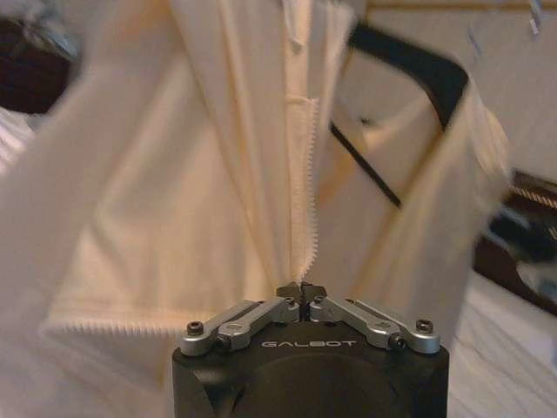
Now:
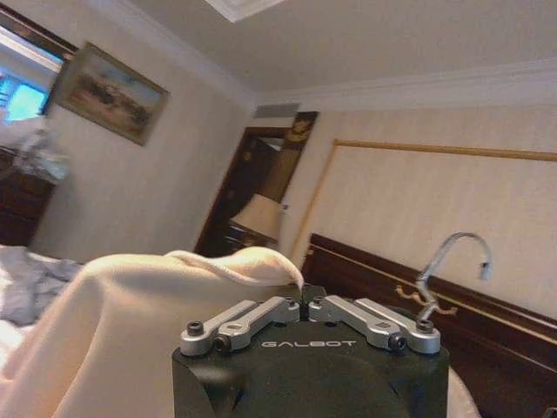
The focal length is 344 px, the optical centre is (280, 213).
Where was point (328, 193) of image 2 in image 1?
[358, 67]
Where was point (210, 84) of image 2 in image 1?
out of view
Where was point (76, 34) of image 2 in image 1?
out of view
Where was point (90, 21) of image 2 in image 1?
out of view
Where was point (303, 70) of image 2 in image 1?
out of view
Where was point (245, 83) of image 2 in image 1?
out of view
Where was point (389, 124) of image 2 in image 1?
out of view
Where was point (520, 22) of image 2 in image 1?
out of view
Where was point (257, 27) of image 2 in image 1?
out of view
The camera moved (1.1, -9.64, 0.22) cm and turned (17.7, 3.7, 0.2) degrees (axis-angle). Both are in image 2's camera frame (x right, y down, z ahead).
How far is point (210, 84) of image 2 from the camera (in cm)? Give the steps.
Same point in image 1: out of view, so can't triangulate
Estimated depth ≈ 378.5 cm
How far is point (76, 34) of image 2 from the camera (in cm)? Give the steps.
Same point in image 1: out of view, so can't triangulate
Estimated depth ≈ 295.0 cm
